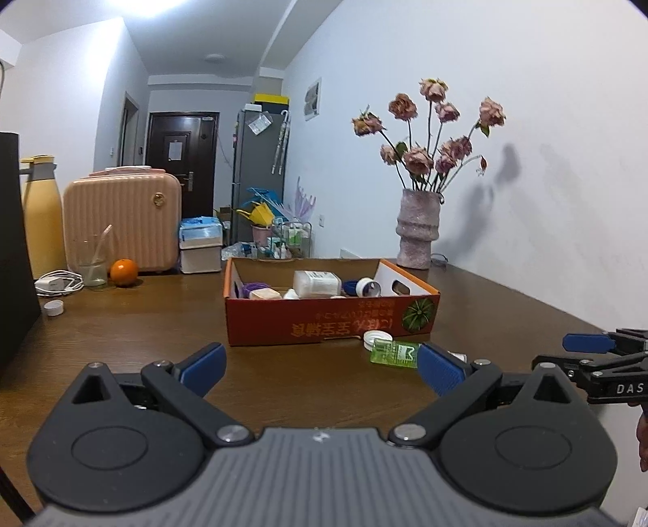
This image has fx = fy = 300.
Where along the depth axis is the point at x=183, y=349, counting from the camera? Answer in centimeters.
36.6cm or so.
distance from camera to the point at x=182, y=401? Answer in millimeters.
The point at x=182, y=401 sits about 70mm away.
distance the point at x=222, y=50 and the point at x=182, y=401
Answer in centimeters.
I'd say 420.7cm.
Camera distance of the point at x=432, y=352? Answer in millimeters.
The point at x=432, y=352 sits about 120mm away.
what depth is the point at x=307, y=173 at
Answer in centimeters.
Around 251.4cm.
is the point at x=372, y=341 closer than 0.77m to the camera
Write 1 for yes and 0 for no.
1
